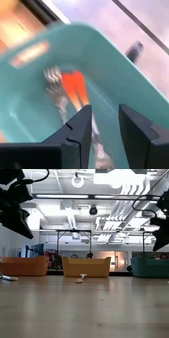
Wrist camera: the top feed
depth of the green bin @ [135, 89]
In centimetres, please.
18.7 centimetres or so.
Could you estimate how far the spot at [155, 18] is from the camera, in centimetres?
174.5 centimetres or so.
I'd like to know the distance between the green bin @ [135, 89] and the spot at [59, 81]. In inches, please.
That's roughly 4.0 inches.
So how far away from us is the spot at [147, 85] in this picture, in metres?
Close to 0.172 metres.
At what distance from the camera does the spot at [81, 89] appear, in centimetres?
Around 22.0 centimetres.
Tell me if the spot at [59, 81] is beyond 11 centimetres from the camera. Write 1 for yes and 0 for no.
1
